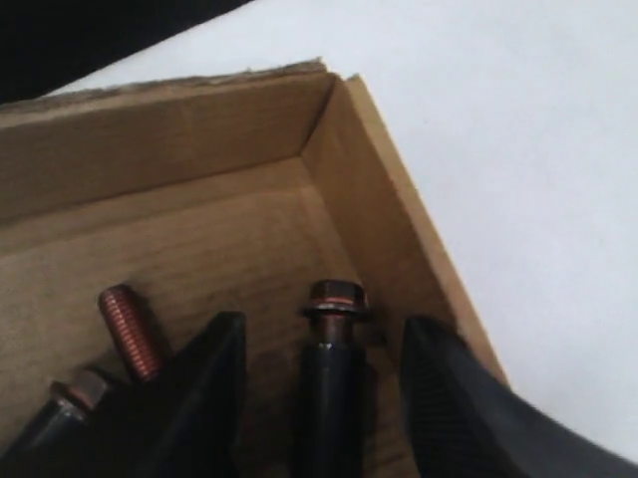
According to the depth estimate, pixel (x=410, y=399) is 114 mm from the camera.
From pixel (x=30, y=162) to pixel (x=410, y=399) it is 111 mm.
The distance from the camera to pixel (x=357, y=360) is 127 mm.
